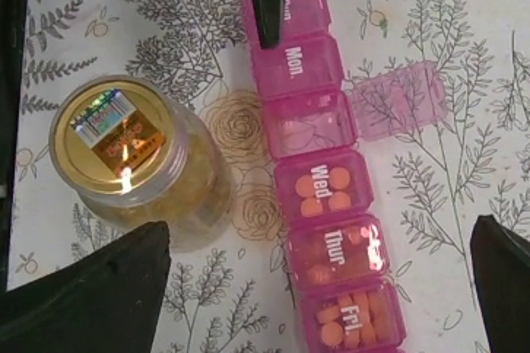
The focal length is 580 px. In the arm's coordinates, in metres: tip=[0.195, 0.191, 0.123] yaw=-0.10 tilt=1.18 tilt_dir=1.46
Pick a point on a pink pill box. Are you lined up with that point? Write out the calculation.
Pink pill box: at (356, 320)
Where the gripper would land if lowered straight down: (318, 274)
Offset right in the picture ≈ 0.015 m
Offset up in the picture ≈ -0.018 m
Picture right, in the arm's axes = (cos(yaw), sin(yaw)) = (cos(-0.10), sin(-0.10)) = (0.995, -0.100)
Picture up, in the arm's axes = (-sin(yaw), cos(yaw)) = (0.100, 0.995)
Move = offset right * picture right + offset up * picture up = 0.015 * (0.995, -0.100) + (-0.018) * (0.100, 0.995) = (0.013, -0.019) m
New position = tip + move = (0.195, 0.191) + (0.013, -0.019) = (0.208, 0.172) m
Distance to move = sqrt(0.013^2 + (-0.019)^2) = 0.023 m
Lined up (within 0.02 m)? 0.023 >= 0.02, so no
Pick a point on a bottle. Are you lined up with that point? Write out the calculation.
Bottle: at (139, 156)
Where the gripper would land if lowered straight down: (318, 274)
Offset right in the picture ≈ -0.055 m
Offset up in the picture ≈ 0.027 m
Picture right, in the arm's axes = (cos(yaw), sin(yaw)) = (cos(-0.10), sin(-0.10)) = (0.995, -0.100)
Picture up, in the arm's axes = (-sin(yaw), cos(yaw)) = (0.100, 0.995)
Move = offset right * picture right + offset up * picture up = -0.055 * (0.995, -0.100) + 0.027 * (0.100, 0.995) = (-0.052, 0.032) m
New position = tip + move = (0.195, 0.191) + (-0.052, 0.032) = (0.143, 0.223) m
Distance to move = sqrt((-0.052)^2 + 0.032^2) = 0.061 m
Lined up (within 0.02 m)? 0.061 >= 0.02, so no
